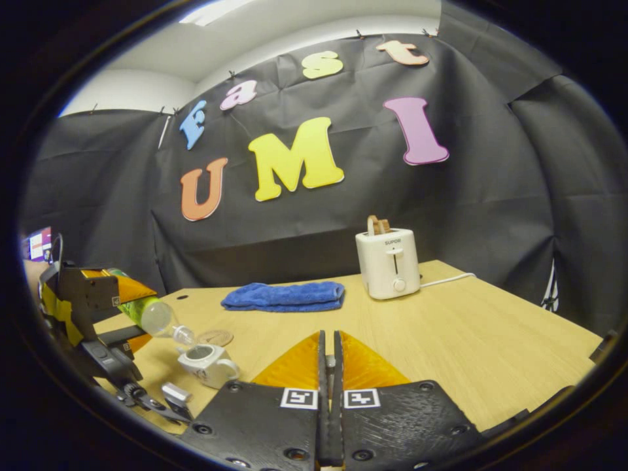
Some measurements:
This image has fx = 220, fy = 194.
Which is nearer to the camera, would you say: the teapot located at (207, 364) or pixel (280, 188)?
The teapot located at (207, 364).

Find the distance between the white toaster located at (388, 264) and the desk located at (448, 327). Roughly is fine.
Approx. 8 inches.

In this image, is the folded blue towel located at (284, 296) over 10 inches away from the camera? Answer yes or no.
Yes.

How far away does pixel (319, 294) sit from the point where this was shot? Roughly is fine.
Approx. 19 inches.

Depth difference? the white toaster located at (388, 264) vs. the desk located at (448, 327). Roughly is fine.
Approx. 7 inches.

Report the depth difference of pixel (230, 124) with respect to pixel (187, 312). Roughly is fine.
Approx. 14 inches.

depth from camera for pixel (240, 313)
Roughly is fine.
Approx. 20 inches.

